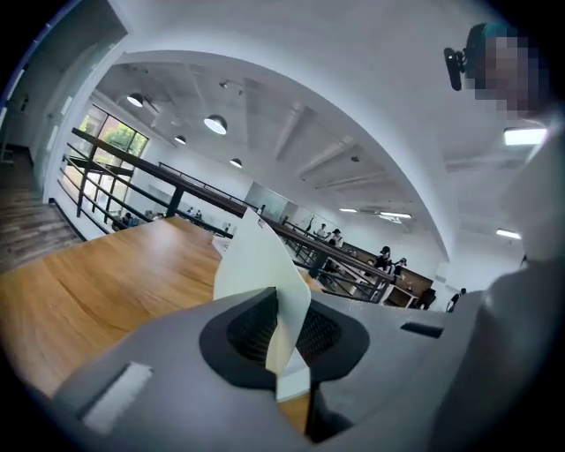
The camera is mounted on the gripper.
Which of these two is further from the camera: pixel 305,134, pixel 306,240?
pixel 305,134
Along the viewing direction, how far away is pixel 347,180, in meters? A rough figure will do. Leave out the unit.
4.90
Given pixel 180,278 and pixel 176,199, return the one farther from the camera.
pixel 176,199
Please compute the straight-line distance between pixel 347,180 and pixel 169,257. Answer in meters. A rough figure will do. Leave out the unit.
5.74
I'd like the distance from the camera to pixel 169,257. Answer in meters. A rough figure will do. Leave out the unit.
0.39
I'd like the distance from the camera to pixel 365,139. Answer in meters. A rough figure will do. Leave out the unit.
1.11
